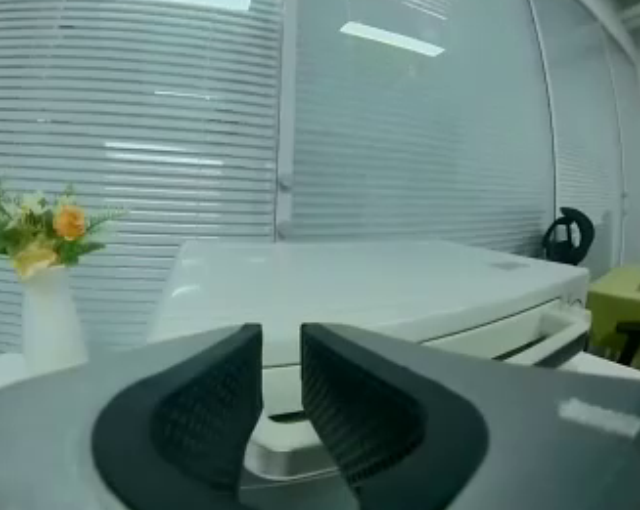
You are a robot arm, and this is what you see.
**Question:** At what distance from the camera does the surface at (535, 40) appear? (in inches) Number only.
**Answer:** 34.2

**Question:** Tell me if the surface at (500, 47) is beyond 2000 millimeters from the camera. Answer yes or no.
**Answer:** no

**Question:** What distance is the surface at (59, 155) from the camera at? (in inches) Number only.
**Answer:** 15.5

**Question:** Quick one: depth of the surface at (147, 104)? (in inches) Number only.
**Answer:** 17.4

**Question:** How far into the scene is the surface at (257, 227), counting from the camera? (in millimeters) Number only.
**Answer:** 574

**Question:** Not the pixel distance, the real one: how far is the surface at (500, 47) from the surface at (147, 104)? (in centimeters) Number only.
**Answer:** 109.0

